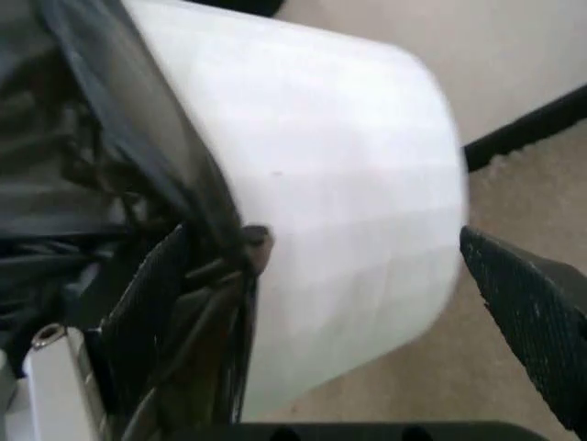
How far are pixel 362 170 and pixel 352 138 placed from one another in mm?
14

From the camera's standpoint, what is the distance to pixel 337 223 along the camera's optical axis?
0.500 ft

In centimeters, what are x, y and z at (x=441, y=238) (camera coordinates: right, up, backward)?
(9.8, -0.7, -18.9)

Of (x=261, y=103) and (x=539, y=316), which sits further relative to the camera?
(x=261, y=103)

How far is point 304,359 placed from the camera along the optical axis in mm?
161

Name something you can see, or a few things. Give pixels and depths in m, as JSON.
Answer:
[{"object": "cream bin wall", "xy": [339, 202], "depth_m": 0.154}]

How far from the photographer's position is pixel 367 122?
169 mm

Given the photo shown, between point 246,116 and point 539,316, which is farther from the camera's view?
point 246,116

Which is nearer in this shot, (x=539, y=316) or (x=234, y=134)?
(x=539, y=316)

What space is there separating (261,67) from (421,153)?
0.104 metres

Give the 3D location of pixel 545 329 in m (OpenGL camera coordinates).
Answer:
(0.068, -0.021, -0.077)

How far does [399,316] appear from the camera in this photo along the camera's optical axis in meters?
0.190

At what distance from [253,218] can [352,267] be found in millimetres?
59

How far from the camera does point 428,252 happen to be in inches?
7.31

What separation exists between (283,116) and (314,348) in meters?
0.093

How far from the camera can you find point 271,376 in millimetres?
154

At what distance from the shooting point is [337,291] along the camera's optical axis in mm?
157

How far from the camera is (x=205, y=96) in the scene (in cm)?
13.6
